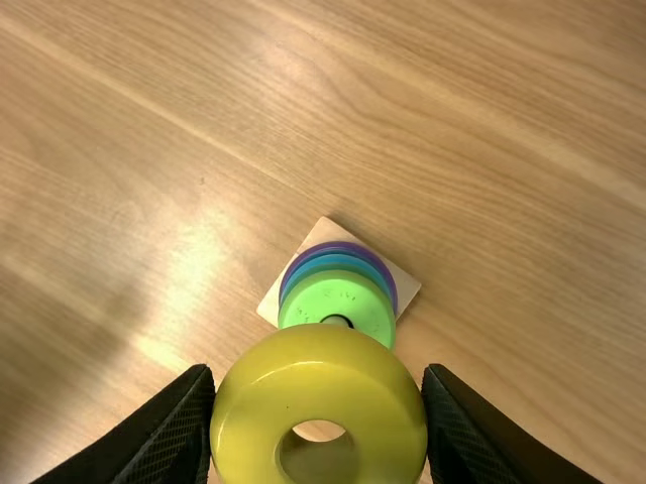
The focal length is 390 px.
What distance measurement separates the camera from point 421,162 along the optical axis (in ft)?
0.936

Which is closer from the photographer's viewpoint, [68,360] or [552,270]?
[552,270]

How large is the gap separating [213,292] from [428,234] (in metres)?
0.166

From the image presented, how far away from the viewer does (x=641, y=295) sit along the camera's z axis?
27.5 centimetres

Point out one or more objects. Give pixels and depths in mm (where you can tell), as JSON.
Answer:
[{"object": "light green ring", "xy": [338, 300]}, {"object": "yellow ring", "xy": [252, 402]}, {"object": "peg", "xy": [336, 321]}, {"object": "board", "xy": [406, 285], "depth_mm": 268}]

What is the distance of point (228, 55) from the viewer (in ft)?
0.968

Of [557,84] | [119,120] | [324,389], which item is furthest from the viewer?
[119,120]

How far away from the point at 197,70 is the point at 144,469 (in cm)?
29.7

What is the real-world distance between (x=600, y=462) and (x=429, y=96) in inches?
11.49

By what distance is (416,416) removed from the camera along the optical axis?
0.080m

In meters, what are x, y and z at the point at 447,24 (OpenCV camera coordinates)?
(0.095, -0.159, 0.282)

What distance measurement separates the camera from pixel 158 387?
303 mm

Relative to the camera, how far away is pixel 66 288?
12.10 inches

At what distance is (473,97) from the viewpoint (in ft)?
0.923

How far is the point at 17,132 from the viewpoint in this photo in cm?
30.9

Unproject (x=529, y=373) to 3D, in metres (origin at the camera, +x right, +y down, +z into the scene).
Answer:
(0.154, 0.094, 0.282)

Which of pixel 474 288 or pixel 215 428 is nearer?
pixel 215 428

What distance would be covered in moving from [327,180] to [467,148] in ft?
0.341
